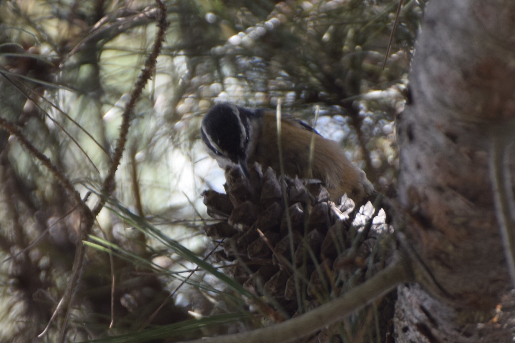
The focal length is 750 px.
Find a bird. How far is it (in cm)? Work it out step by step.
Position in the image: (262, 147)
Edges: (203, 119), (373, 189)
Size in the image = √((373 − 203)² + (189 − 119)²) = 184 px
True size ≈ 9.9 cm
Depth = focal length × true size / size in the image = 750 × 9.9 / 184 = 40.4 cm
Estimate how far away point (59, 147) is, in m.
0.40
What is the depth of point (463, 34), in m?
0.21
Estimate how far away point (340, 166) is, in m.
0.40
